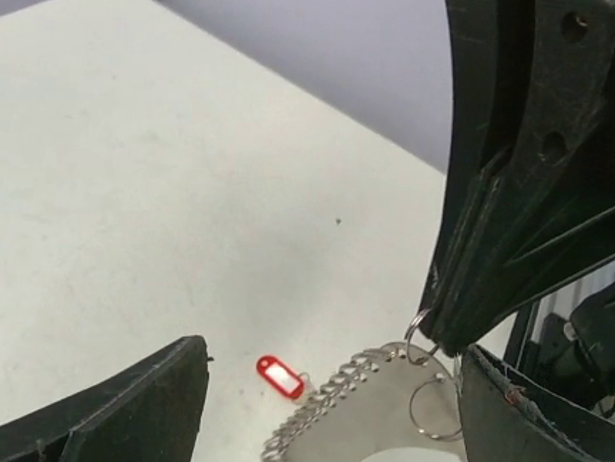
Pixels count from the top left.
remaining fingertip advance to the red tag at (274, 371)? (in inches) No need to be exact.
~7 in.
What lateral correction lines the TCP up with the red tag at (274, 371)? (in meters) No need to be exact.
0.06 m left.
